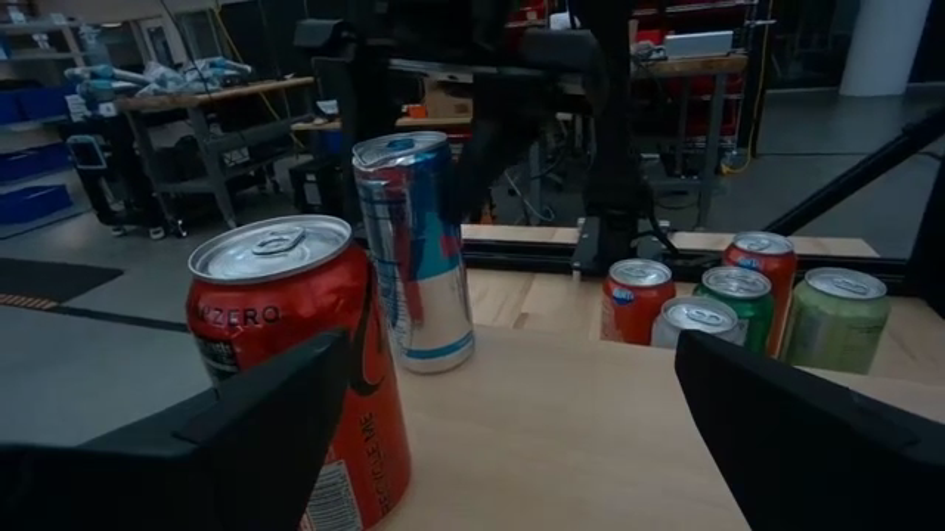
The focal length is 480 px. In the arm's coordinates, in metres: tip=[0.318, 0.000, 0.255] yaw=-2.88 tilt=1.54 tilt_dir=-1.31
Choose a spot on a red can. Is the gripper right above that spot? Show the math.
Red can: at (378, 429)
Going straight down, the gripper lands: below the picture
Error right in the picture ~ -0.051 m
Error up in the picture ~ 0.054 m
Picture right, in the arm's axes = (cos(yaw), sin(yaw)) = (cos(-2.88), sin(-2.88)) = (-0.966, -0.259)
Picture up, in the arm's axes = (-sin(yaw), cos(yaw)) = (0.259, -0.966)
Move = error right * picture right + error up * picture up = -0.051 * (-0.966, -0.259) + 0.054 * (0.259, -0.966) = (0.063, -0.039) m
Target = tip + move = (0.318, 0.000) + (0.063, -0.039) = (0.381, -0.039) m
Distance to move = sqrt(0.063**2 + (-0.039)**2) = 0.074 m
Lined up (within 0.02 m)? 0.074 >= 0.02, so no
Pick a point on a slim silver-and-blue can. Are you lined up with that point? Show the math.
Slim silver-and-blue can: at (418, 252)
Going straight down, the gripper lands: below the picture
Error right in the picture ~ -0.041 m
Error up in the picture ~ 0.140 m
Picture right, in the arm's axes = (cos(yaw), sin(yaw)) = (cos(-2.88), sin(-2.88)) = (-0.966, -0.259)
Picture up, in the arm's axes = (-sin(yaw), cos(yaw)) = (0.259, -0.966)
Move = error right * picture right + error up * picture up = -0.041 * (-0.966, -0.259) + 0.140 * (0.259, -0.966) = (0.076, -0.125) m
Target = tip + move = (0.318, 0.000) + (0.076, -0.125) = (0.394, -0.125) m
Distance to move = sqrt(0.076**2 + (-0.125)**2) = 0.146 m
Lined up (within 0.02 m)? 0.146 >= 0.02, so no
